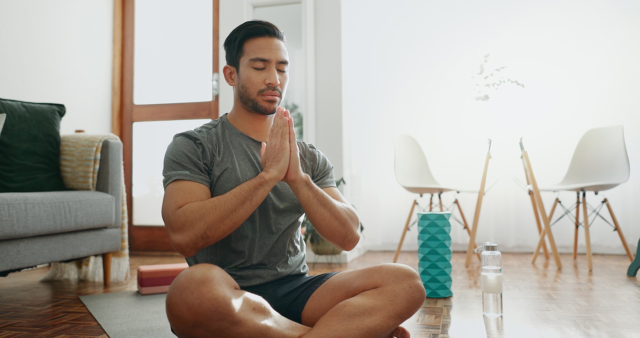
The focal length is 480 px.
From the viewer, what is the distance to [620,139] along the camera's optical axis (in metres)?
3.43

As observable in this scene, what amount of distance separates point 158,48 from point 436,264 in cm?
330

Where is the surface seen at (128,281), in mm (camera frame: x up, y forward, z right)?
(-676, 2912, -1155)

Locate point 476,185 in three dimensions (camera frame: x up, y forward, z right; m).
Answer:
(-0.14, 4.14, 1.35)

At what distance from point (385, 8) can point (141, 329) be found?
3.53 m

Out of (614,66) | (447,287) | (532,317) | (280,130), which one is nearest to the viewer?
(280,130)

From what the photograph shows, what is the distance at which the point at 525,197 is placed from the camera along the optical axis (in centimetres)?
405

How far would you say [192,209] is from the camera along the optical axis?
1199 mm

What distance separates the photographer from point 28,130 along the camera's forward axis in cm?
265

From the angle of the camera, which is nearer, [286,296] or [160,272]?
[286,296]

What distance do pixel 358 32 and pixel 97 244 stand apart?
2869mm

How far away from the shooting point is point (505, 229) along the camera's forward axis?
13.4ft

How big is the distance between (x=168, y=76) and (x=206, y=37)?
493mm

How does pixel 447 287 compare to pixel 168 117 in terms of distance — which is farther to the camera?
pixel 168 117

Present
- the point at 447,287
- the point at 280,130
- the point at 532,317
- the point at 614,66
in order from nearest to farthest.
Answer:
the point at 280,130, the point at 532,317, the point at 447,287, the point at 614,66

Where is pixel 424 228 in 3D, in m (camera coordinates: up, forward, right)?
(-0.30, 2.45, 0.53)

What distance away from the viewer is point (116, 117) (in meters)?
4.39

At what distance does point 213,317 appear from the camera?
109 centimetres

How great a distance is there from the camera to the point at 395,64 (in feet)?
14.3

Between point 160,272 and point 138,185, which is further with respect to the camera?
point 138,185

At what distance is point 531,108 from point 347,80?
62.2 inches

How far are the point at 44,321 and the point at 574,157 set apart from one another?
11.6 feet

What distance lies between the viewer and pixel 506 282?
2.75m
